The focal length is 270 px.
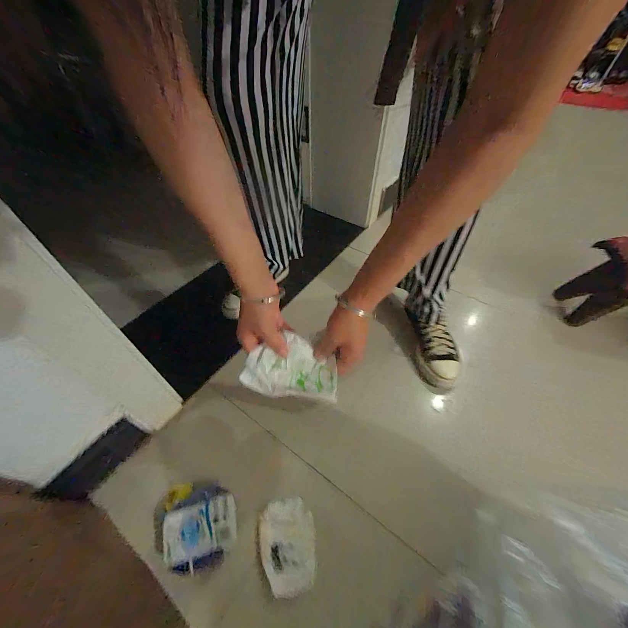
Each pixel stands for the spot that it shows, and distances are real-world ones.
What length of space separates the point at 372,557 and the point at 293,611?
0.13 m

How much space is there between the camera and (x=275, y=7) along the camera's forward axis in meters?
0.38

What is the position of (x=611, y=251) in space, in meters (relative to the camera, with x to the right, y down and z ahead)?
(0.724, -0.152, 0.665)

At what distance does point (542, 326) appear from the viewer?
1.00m

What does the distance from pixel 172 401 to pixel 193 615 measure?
1.034ft

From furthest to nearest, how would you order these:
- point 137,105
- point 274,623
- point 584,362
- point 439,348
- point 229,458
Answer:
point 584,362 > point 439,348 > point 229,458 > point 274,623 > point 137,105

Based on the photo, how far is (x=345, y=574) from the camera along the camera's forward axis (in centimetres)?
42.1

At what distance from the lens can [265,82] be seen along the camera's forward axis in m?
0.42

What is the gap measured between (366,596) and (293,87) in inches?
32.54

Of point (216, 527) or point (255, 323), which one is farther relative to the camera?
point (216, 527)

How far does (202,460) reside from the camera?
51.9cm

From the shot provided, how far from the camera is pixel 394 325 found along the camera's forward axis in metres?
0.68

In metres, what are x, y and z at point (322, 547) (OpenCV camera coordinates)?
(0.013, 0.382, 0.447)

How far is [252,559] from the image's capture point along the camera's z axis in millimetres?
430

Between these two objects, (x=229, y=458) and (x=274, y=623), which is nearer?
(x=274, y=623)

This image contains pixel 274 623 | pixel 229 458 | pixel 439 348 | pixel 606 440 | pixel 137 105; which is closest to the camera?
pixel 137 105

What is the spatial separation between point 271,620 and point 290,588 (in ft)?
0.18

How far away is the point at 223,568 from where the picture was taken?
0.42 meters

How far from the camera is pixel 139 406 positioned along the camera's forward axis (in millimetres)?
479

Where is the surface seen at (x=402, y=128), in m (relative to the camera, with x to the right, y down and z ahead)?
(0.243, -0.510, 0.752)

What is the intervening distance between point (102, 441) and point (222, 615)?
311 mm

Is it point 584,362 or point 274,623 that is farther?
point 584,362

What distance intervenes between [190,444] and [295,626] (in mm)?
320
